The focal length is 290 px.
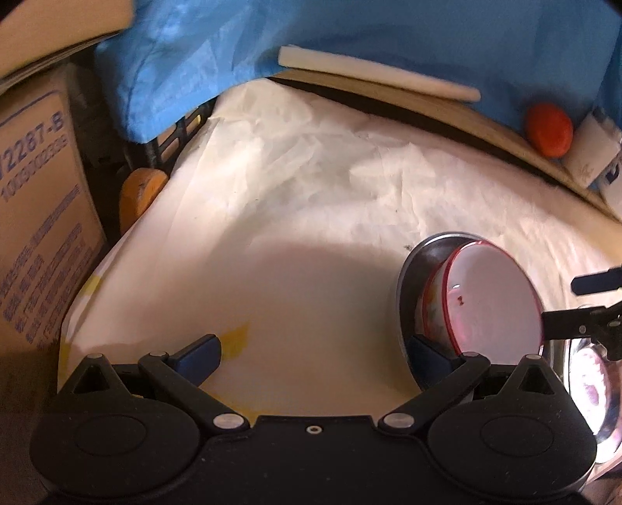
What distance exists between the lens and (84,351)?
0.345ft

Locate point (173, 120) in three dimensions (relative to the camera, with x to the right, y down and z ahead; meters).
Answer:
(-0.104, -0.110, 0.179)

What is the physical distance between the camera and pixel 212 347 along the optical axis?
127 mm

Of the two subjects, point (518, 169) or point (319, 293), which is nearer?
point (319, 293)

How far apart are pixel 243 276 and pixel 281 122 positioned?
19.0cm

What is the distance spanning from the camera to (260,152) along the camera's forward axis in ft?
0.828

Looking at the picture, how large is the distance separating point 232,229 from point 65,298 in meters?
0.120

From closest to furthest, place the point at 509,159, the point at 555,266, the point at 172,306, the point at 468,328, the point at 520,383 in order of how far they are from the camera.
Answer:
the point at 520,383
the point at 468,328
the point at 172,306
the point at 555,266
the point at 509,159

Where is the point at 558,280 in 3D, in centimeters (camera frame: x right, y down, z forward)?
(27.0, 1.4, 23.7)

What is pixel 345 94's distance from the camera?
274mm

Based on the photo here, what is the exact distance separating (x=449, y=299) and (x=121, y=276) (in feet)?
0.548

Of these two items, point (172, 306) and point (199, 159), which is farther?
point (199, 159)

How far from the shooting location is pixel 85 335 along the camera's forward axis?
10.9 centimetres

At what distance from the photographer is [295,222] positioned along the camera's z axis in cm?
20.2

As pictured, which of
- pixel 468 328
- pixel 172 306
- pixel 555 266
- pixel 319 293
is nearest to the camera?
pixel 468 328

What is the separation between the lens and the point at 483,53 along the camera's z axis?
0.222 m

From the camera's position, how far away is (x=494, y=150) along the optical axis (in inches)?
11.53

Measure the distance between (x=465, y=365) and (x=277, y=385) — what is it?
97 mm

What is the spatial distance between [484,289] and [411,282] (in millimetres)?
42

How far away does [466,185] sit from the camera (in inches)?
11.23

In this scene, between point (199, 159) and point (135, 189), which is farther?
point (199, 159)

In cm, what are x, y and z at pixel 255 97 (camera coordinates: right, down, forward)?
(-5.9, -17.2, 25.5)

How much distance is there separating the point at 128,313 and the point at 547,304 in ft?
1.118
